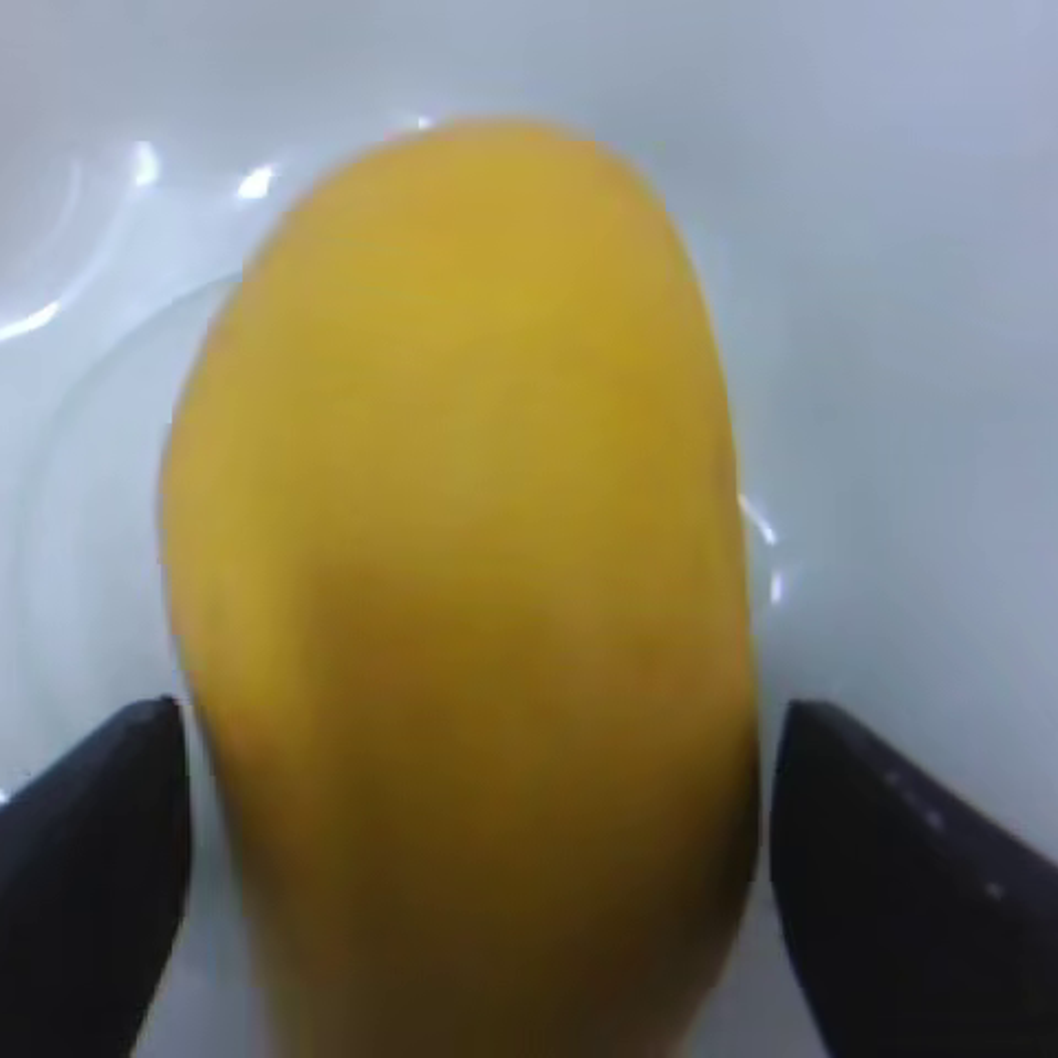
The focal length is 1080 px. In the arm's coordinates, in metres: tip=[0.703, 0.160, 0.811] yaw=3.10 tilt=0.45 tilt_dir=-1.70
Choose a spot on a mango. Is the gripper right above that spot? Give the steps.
Mango: pixel (455, 549)
Going straight down, the gripper lands at: (478, 809)
Gap right in the image ≈ -0.004 m
Gap up in the image ≈ 0.028 m
Image right, in the arm's axes = (cos(yaw), sin(yaw)) = (cos(3.10), sin(3.10)) = (-0.999, 0.042)
Image up, in the arm's axes = (-sin(yaw), cos(yaw)) = (-0.042, -0.999)
Move = gap right · image right + gap up · image up = -0.004 · (-0.999, 0.042) + 0.028 · (-0.042, -0.999) = (0.003, -0.028) m
Goal = tip + move = (0.703, 0.160) + (0.003, -0.028) = (0.706, 0.132) m
Distance to move = √(0.003² + (-0.028)²) = 0.028 m
Lined up (within 0.02 m)? 0.028 ≥ 0.02, so no
